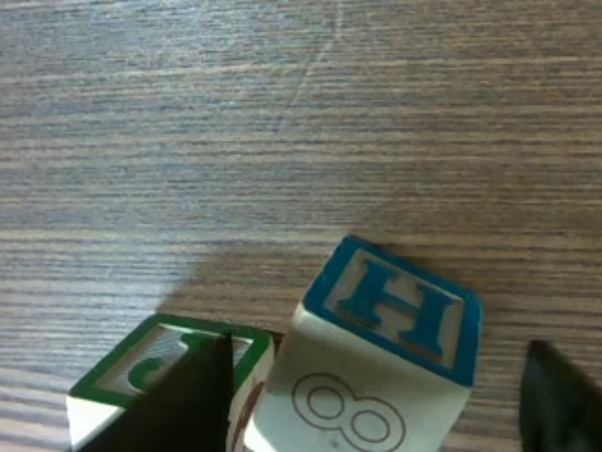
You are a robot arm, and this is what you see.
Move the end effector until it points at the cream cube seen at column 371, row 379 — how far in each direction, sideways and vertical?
Adjust 0.0 cm left and 0.3 cm down.
